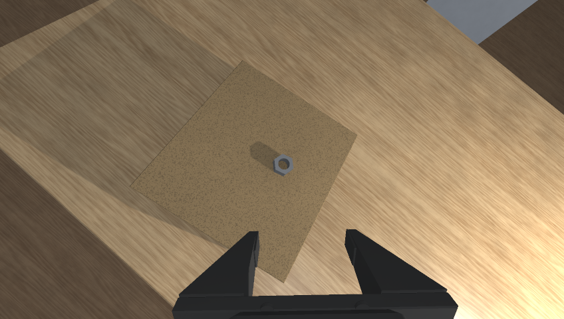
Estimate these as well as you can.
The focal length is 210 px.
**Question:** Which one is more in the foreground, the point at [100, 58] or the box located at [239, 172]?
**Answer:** box located at [239, 172]

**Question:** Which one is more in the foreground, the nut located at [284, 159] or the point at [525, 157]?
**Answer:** nut located at [284, 159]

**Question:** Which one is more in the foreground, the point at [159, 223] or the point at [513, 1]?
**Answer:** point at [159, 223]

